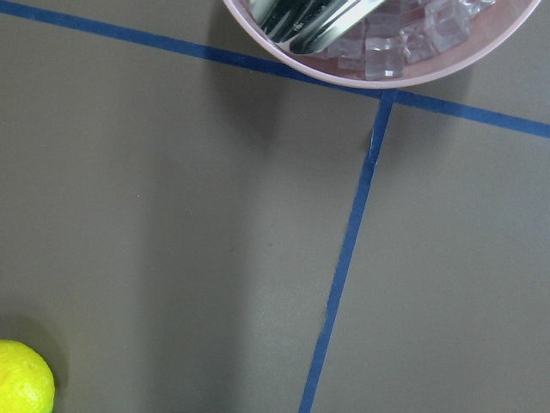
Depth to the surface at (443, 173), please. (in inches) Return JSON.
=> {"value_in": 12.5}
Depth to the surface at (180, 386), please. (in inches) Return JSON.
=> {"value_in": 13.9}
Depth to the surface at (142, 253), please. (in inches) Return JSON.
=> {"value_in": 13.3}
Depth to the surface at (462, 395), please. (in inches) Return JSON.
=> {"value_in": 13.4}
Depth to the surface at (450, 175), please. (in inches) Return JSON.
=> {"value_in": 12.5}
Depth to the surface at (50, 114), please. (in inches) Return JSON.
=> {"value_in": 12.9}
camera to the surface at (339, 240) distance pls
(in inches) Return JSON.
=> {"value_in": 12.9}
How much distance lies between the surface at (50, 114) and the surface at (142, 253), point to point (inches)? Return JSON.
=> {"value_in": 5.4}
